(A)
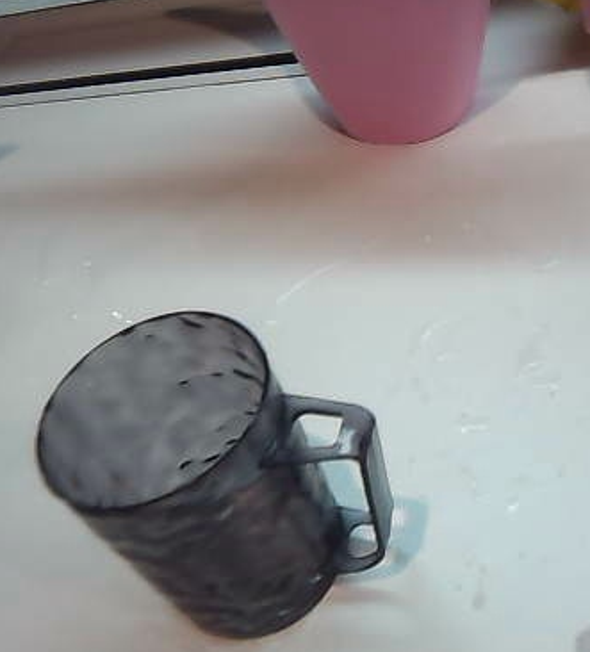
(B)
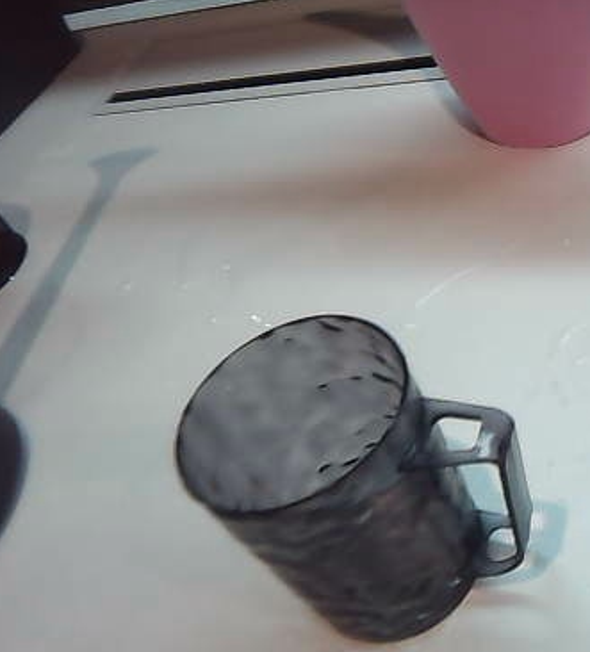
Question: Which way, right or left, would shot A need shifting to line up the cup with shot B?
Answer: Right.

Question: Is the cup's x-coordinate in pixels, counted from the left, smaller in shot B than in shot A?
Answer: No.

